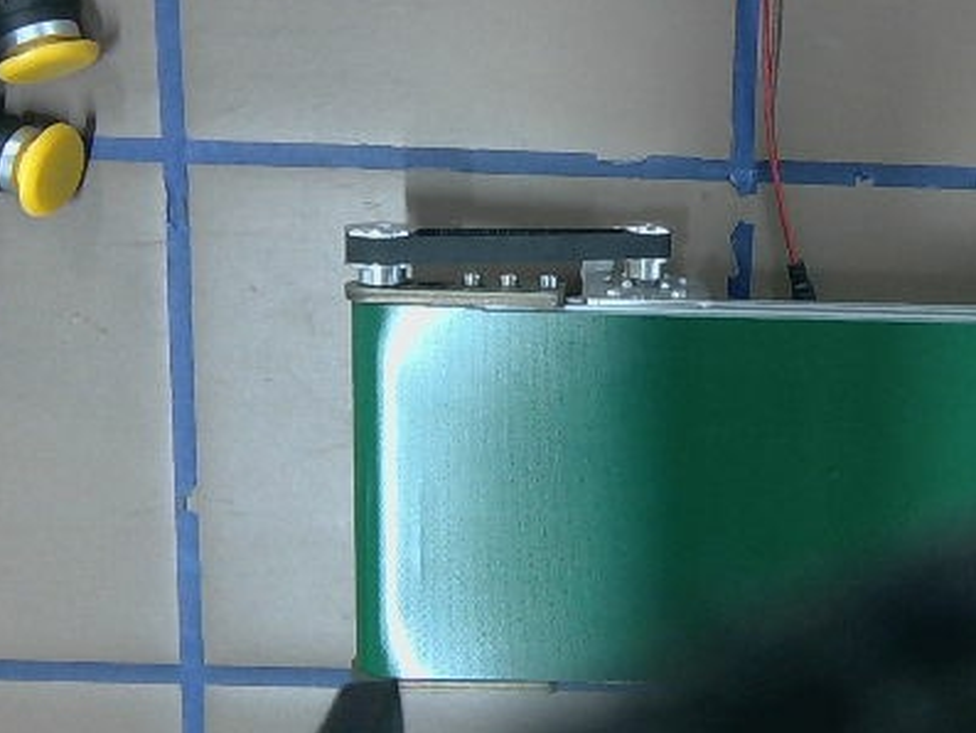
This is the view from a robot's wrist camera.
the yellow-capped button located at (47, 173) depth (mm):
455
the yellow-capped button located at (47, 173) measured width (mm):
36
